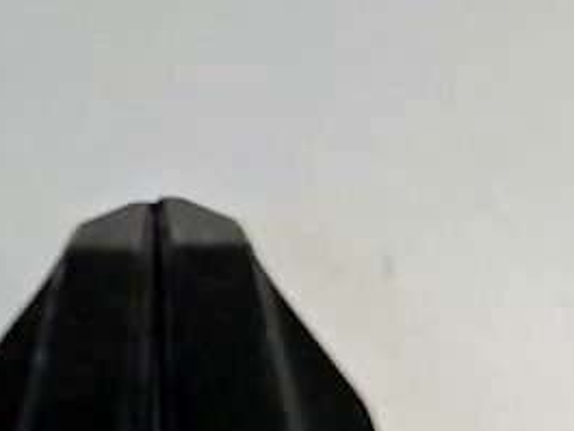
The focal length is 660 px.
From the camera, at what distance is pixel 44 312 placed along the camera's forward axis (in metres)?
0.068

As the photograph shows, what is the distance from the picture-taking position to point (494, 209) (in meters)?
0.113

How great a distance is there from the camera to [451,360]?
0.329ft

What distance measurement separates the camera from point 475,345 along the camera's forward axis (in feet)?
0.334

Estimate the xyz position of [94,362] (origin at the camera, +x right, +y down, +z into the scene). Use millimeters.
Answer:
(-19, 15, 62)

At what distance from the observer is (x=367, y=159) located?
0.117 meters

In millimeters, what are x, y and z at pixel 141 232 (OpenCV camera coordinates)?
(-19, 2, 83)

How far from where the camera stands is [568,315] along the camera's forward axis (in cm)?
10.5

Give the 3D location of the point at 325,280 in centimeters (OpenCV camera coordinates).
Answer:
(0.6, 1.0, 10.6)

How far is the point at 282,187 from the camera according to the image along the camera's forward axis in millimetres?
114

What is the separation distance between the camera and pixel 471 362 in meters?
0.100

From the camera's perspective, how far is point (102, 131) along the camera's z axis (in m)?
0.117

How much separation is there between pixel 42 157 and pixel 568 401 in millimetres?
89
